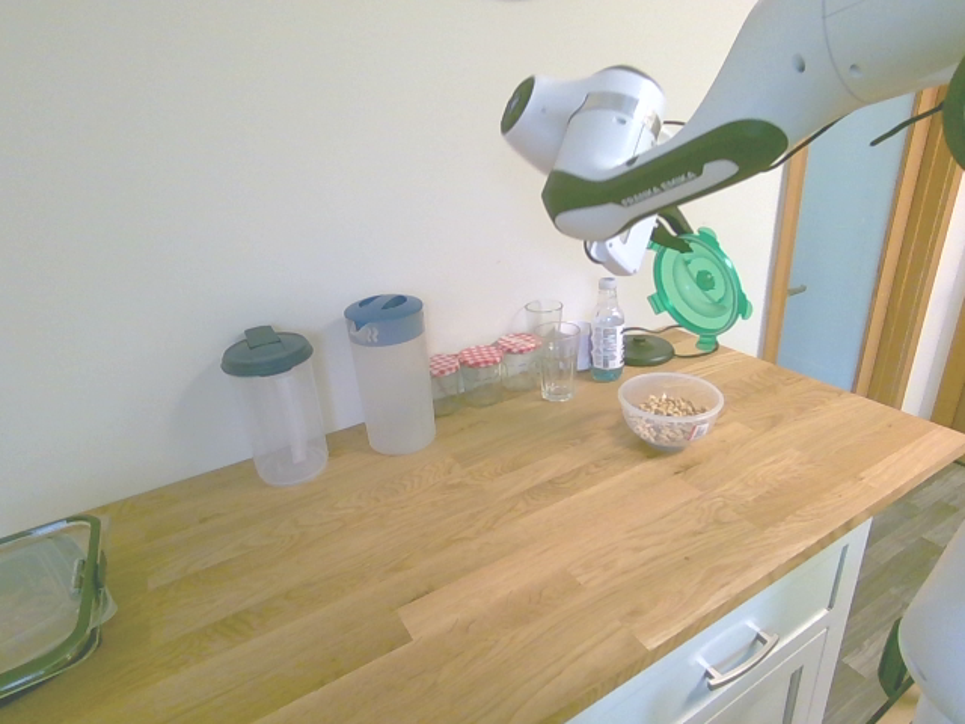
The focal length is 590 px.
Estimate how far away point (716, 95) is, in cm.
46.4
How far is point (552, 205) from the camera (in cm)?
61.4
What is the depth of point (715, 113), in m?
0.46
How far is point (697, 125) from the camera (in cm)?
47.9
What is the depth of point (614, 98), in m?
0.60
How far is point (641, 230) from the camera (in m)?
0.79
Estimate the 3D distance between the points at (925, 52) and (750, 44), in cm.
11.4
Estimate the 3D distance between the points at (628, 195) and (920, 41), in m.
0.23
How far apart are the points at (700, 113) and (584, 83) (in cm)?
18.5
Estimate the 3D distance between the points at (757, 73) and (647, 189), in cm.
12.5
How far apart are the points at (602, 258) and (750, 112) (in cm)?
33.1
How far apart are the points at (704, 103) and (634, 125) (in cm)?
12.6
